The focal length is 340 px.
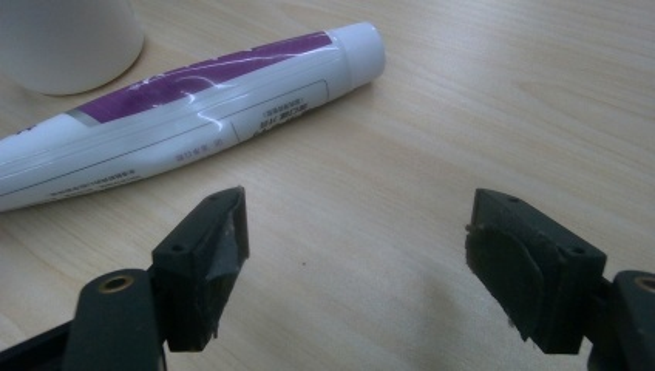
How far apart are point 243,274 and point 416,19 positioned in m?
0.175

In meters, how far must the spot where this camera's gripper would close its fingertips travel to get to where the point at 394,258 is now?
0.031

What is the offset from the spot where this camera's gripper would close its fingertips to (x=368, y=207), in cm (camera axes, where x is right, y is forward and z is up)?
(0.8, 2.6, -0.3)

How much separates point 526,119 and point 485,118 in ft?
0.062

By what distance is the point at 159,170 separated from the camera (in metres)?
0.138

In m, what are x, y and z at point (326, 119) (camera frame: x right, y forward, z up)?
(0.000, 0.162, 0.032)

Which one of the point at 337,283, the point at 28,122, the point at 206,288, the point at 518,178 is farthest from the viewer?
the point at 28,122

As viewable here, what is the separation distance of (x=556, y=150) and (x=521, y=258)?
10.4 centimetres

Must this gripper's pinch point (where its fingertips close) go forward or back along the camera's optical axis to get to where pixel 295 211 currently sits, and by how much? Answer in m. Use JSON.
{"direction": "forward", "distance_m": 0.026}

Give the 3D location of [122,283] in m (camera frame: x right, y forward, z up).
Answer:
(-0.039, 0.064, -0.019)

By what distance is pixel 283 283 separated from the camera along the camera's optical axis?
124mm

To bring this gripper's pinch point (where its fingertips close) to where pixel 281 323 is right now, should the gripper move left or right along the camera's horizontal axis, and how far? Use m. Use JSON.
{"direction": "left", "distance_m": 0.024}

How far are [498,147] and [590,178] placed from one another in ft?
0.128

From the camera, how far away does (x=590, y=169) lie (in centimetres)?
14.5

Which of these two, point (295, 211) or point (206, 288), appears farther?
point (295, 211)

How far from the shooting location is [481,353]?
111 mm

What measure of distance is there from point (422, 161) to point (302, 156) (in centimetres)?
5.4

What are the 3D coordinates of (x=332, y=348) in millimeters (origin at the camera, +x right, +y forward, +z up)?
(2, 112, -55)

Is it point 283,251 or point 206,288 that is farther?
point 283,251

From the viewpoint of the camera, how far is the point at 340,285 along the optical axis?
0.123 meters

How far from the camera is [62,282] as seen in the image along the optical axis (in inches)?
4.93

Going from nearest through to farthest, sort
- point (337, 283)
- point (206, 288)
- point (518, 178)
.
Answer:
point (206, 288)
point (337, 283)
point (518, 178)

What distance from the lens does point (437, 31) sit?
19.5 cm

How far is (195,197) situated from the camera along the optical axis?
5.61 inches

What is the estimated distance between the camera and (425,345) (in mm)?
112

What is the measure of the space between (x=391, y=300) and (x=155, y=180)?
0.364 feet

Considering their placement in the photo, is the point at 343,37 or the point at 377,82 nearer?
the point at 343,37
